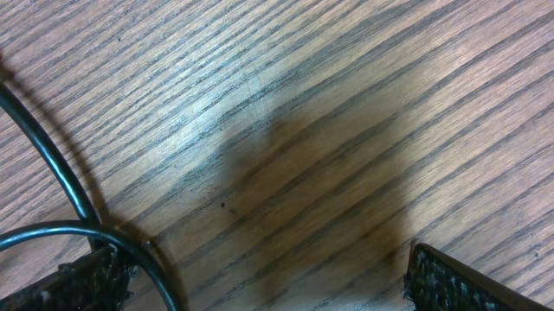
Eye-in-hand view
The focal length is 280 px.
depth reading for the spot at (x=146, y=125) ... 9.2 cm.
depth to the spot at (x=489, y=180) ... 9.2 cm.
estimated depth of the spot at (x=244, y=115) ... 9.2 cm.
depth reading for the spot at (x=61, y=34) ... 9.0 cm.
estimated depth of the spot at (x=395, y=117) ... 9.1 cm.
the spot at (x=307, y=274) z-depth ... 9.6 cm.
